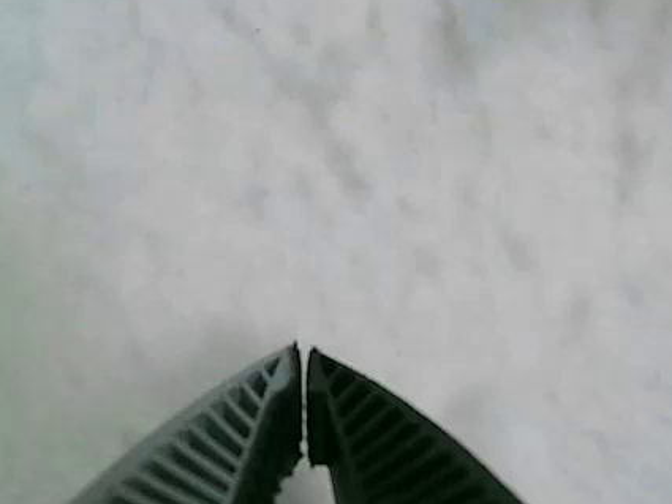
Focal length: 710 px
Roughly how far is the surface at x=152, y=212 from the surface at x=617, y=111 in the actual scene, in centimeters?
about 10.0 centimeters
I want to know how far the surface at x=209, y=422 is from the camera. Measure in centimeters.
about 10.5 centimeters
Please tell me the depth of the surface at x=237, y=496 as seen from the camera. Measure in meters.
about 0.092 meters
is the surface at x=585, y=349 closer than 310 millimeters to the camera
yes
